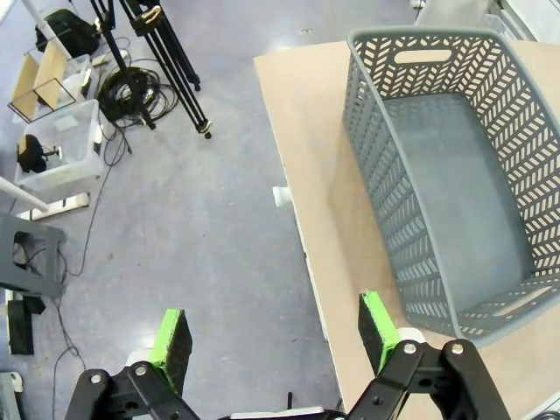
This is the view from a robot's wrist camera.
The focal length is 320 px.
(1) Compare the depth of the spot at pixel x=66, y=199 and the spot at pixel x=487, y=84. Which is farther?
A) the spot at pixel x=66, y=199 B) the spot at pixel x=487, y=84
Solution: A) the spot at pixel x=66, y=199
(2) Compare the depth of the spot at pixel x=542, y=244 and the spot at pixel x=243, y=171. Which is farther?
A) the spot at pixel x=542, y=244 B) the spot at pixel x=243, y=171
Solution: B) the spot at pixel x=243, y=171
(3) Compare the depth of the spot at pixel x=209, y=170 and the spot at pixel x=440, y=122. Which is farther?
A) the spot at pixel x=209, y=170 B) the spot at pixel x=440, y=122
Solution: A) the spot at pixel x=209, y=170
(4) What's the distance to the spot at pixel x=162, y=317 from the camera position?
A) 2418 millimeters B) 1150 millimeters
Solution: B) 1150 millimeters
